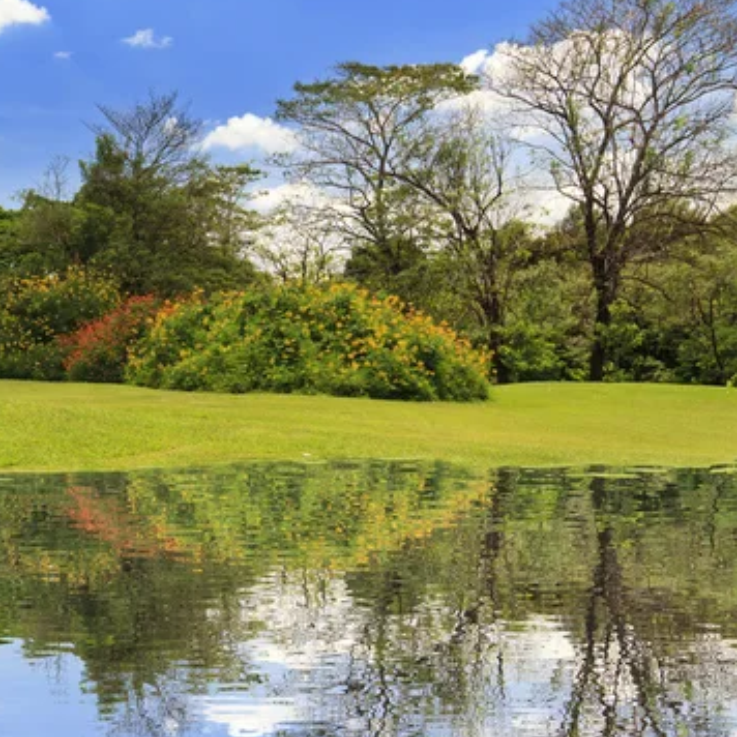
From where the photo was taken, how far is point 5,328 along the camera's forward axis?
106ft

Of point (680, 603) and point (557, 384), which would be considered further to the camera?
point (557, 384)

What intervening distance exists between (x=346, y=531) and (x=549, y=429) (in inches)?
432

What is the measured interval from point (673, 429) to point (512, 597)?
45.9 ft

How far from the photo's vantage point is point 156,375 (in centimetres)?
2570

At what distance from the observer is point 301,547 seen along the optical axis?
26.8 ft

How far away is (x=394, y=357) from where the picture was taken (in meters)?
24.0

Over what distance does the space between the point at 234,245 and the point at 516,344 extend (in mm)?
9656

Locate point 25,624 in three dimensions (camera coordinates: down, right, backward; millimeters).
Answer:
(1073, -1437, -5909)

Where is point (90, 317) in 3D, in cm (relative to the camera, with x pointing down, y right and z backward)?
(-112, -616, -3143)

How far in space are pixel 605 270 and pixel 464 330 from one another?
12.4 ft

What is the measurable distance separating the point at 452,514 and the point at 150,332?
59.8ft

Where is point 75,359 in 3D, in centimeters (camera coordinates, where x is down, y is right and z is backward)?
(-18, -594, -2877)

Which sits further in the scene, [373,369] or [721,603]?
[373,369]

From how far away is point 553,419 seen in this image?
21.5 meters

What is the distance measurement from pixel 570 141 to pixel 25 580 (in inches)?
1116

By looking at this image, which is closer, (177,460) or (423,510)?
(423,510)

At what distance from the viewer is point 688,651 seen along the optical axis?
5.27m

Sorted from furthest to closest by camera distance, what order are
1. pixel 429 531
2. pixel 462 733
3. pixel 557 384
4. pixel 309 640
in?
pixel 557 384, pixel 429 531, pixel 309 640, pixel 462 733

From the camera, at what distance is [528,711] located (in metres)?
4.34

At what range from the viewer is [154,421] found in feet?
54.5

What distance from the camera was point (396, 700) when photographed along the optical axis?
177 inches

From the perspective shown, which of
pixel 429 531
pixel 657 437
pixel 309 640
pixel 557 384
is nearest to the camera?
pixel 309 640
